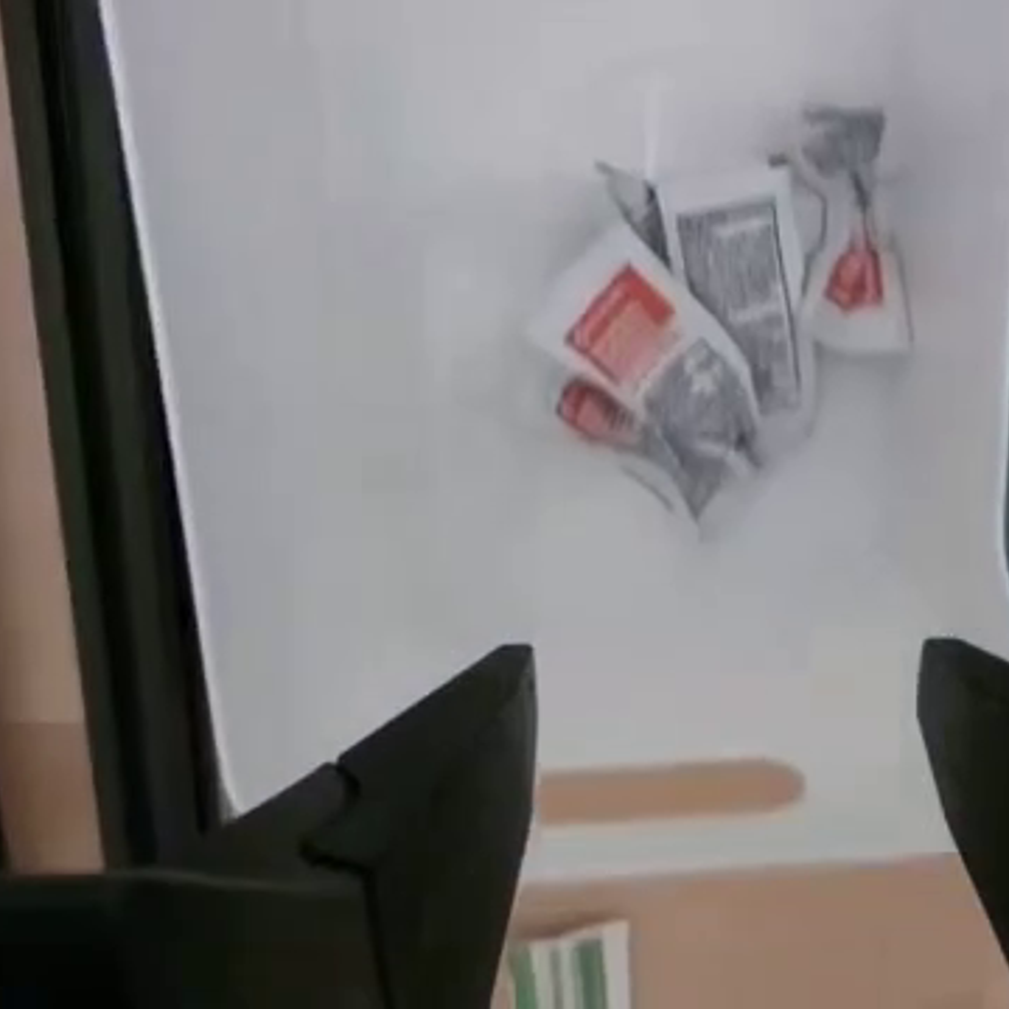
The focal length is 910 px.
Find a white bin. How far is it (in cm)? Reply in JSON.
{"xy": [365, 138], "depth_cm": 18.6}
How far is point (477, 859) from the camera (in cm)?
8.1
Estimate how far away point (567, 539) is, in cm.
20.9
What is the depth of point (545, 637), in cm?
21.8
